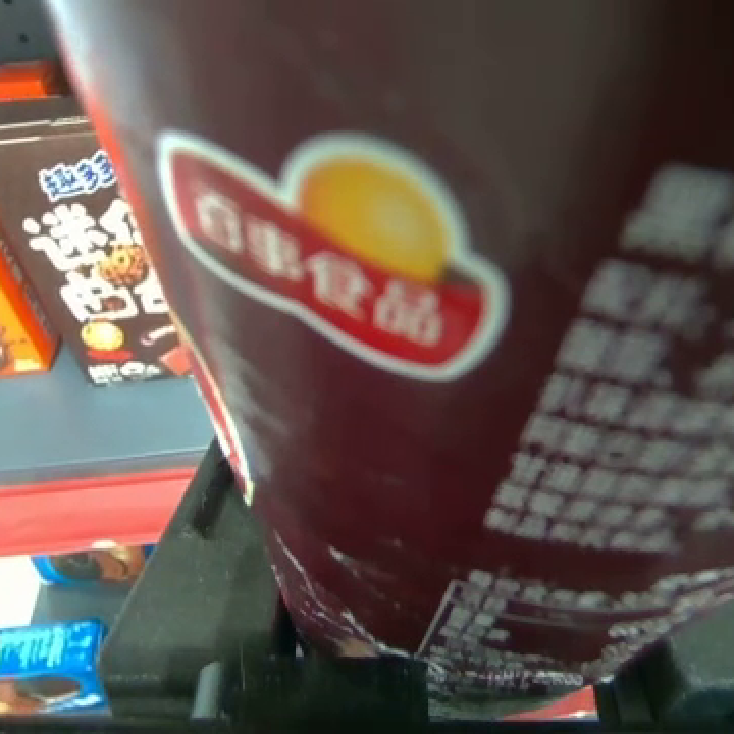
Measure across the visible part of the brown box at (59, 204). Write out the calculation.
True size ≈ 14.7 cm
Edge pixels: (13, 100), (138, 379)
Size in the image = √((138 - 13)² + (379 - 100)²) = 306 px
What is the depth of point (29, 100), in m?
0.299
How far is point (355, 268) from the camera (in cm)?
3.3
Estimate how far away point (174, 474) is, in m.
0.344
